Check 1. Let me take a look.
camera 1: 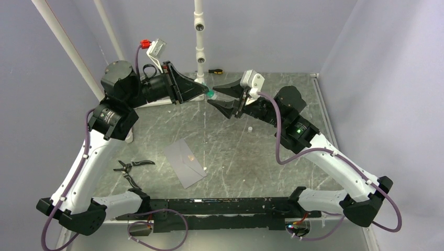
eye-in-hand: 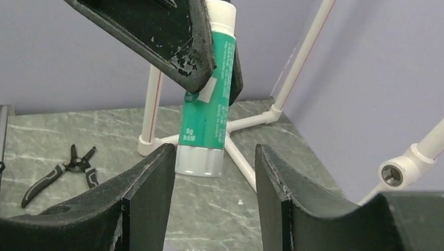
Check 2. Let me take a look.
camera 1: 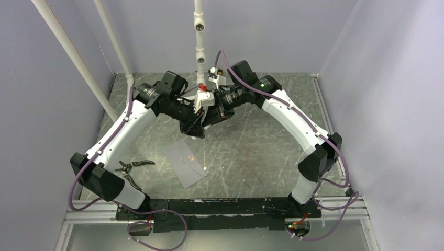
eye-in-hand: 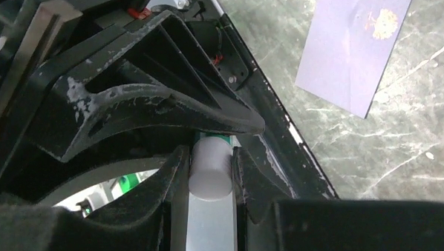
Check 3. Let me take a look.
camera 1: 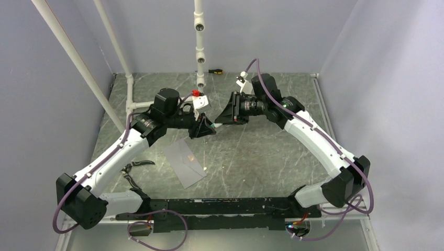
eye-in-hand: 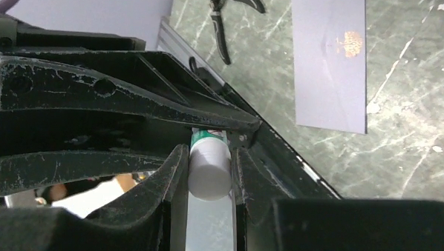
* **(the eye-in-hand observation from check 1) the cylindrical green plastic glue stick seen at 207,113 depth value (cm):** 12.9
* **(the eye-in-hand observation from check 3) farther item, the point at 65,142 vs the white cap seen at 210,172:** point at 65,142
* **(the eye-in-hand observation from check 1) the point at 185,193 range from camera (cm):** 67.2
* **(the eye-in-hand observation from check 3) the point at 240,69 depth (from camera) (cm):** 56.5
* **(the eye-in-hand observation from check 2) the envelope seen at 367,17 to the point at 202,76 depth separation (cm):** 19.3
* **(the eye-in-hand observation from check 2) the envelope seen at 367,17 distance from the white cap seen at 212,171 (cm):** 33.4
